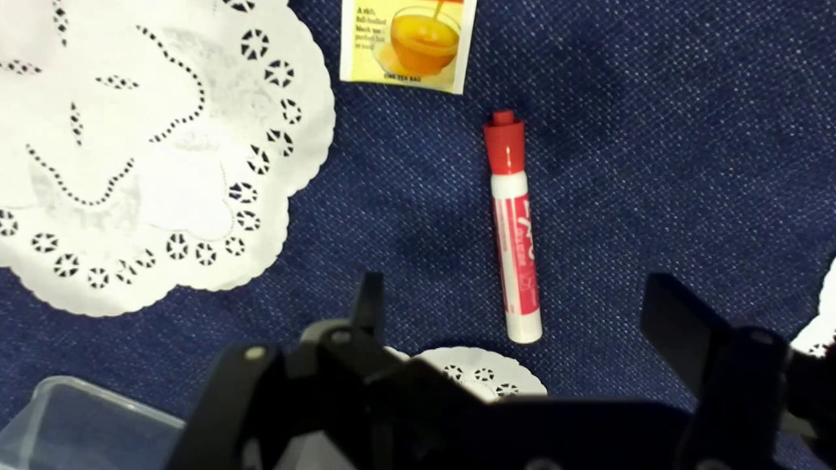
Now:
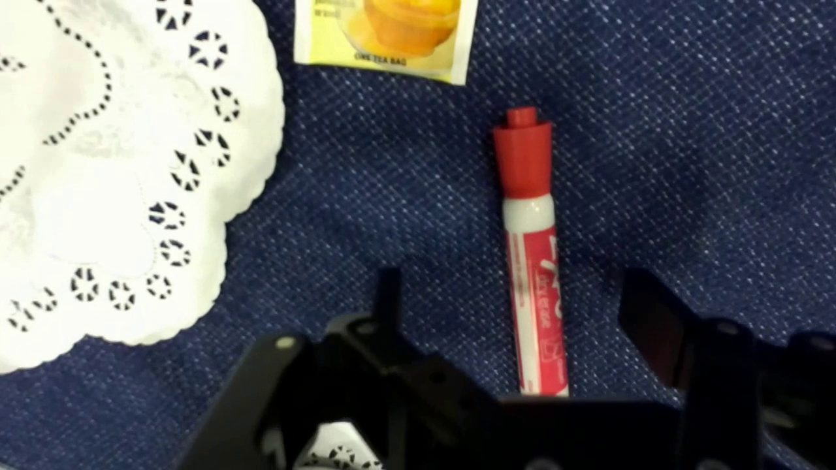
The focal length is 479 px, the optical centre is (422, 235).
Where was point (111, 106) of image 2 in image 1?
[203, 113]
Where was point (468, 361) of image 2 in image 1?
[467, 295]
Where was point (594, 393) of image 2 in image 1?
[559, 315]
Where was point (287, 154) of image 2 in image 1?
[334, 146]
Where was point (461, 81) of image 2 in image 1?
[459, 91]
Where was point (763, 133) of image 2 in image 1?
[672, 124]
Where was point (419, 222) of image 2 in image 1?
[431, 193]
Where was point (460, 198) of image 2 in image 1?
[460, 175]
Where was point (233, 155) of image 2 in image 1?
[295, 148]
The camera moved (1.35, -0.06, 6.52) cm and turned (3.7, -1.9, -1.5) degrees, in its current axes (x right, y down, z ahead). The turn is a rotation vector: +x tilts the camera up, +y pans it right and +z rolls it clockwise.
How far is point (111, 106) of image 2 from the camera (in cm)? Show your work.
Same point in image 1: (203, 113)
Lens distortion: small
With the camera's turn undone = (203, 113) rotated by (-3.7, 1.9, 1.5) degrees = (228, 142)
Disparity in x = 228 - 111 = 117 px
Pixels from centre = 228 - 422 = -194 px
Depth = (focal length · move right - pixels from centre · move ahead) / disparity = (479 · 1.35 - (-194) · 6.52) / 117 = (646.65 - (-1264.88)) / 117 = 1911.53 / 117 = 16.3 cm
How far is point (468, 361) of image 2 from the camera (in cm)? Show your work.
Same point in image 1: (467, 295)
Lens distortion: small
With the camera's turn undone = (467, 295) rotated by (-3.7, 1.9, 1.5) degrees = (482, 328)
Disparity in y = 328 - 361 = -33 px
Pixels from centre = 328 - 235 = 93 px
Depth = (focal length · move down - pixels from centre · move ahead) / disparity = (479 · (-0.06) - 93 · 6.52) / (-33) = (-28.74 - 606.36) / (-33) = -635.1 / (-33) = 19.2 cm
